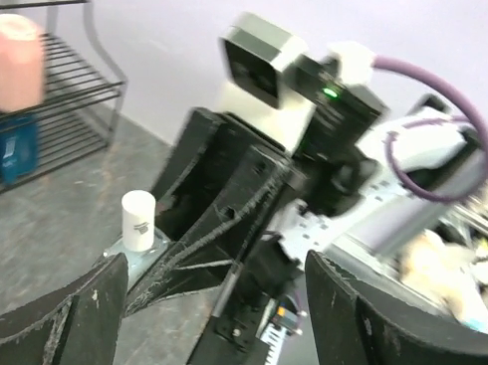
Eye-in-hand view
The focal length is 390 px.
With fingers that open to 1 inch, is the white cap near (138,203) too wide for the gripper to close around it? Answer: Nope.
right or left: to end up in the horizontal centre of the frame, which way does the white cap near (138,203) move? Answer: Right.
